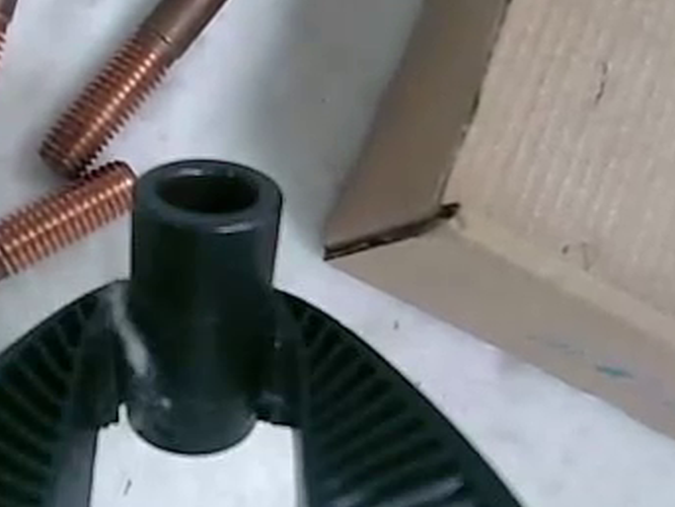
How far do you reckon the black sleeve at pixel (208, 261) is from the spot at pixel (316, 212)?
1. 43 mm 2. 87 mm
2
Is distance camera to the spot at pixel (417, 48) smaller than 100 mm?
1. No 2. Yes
1
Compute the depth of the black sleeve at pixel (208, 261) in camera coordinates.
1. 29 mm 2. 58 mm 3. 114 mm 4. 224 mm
3
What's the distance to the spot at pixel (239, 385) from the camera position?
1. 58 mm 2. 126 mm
2
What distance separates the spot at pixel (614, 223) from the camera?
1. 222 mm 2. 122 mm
1
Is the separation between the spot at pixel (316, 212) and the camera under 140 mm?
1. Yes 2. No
2
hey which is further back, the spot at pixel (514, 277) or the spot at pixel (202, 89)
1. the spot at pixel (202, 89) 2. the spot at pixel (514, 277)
1
